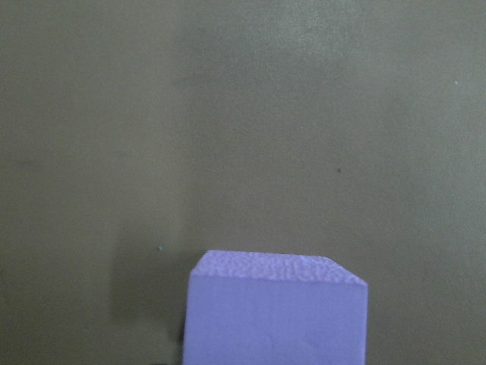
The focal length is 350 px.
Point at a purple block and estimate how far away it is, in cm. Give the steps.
Position in the image: (262, 308)
Edges: (187, 307), (366, 307)
Span in pixels = 366 - 187 = 179 px
Physical span ≈ 6.1 cm
Depth = focal length · physical span / span in pixels = 350 · 6.1 / 179 = 11.9 cm
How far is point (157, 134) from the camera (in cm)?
18.5
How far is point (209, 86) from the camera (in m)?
0.19
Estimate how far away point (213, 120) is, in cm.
18.5
